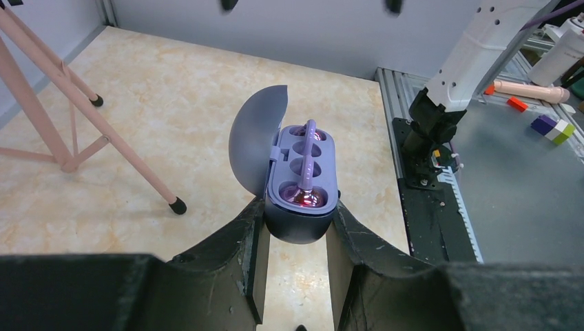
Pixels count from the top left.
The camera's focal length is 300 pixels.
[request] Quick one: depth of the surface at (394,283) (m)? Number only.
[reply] 0.044
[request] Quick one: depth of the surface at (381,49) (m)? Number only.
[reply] 0.801
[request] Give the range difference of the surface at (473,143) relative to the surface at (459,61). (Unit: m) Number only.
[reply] 0.236
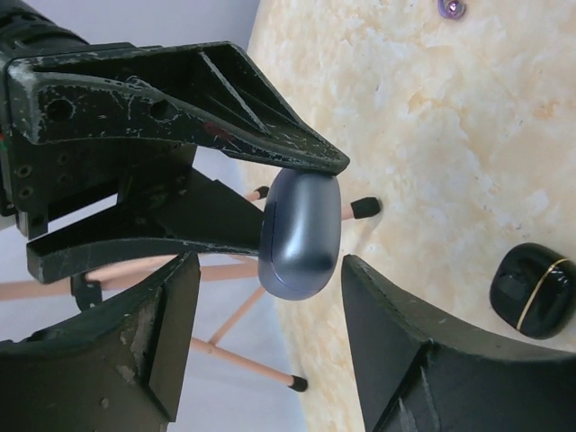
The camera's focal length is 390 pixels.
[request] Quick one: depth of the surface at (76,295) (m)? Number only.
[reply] 0.410
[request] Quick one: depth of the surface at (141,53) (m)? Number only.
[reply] 0.139
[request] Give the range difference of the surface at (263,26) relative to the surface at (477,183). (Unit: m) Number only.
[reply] 0.366
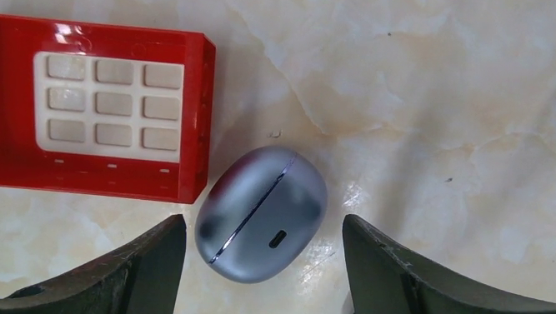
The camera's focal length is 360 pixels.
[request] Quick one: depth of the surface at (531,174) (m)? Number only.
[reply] 0.175
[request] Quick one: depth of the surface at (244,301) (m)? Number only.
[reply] 0.183
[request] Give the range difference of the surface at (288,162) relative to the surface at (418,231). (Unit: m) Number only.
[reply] -0.030
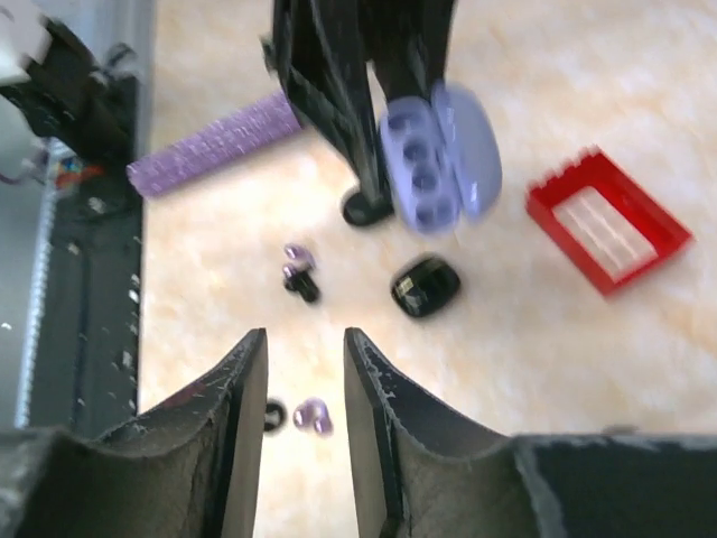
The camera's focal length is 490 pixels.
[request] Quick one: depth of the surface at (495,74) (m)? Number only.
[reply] 0.478
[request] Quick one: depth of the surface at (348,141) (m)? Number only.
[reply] 0.247
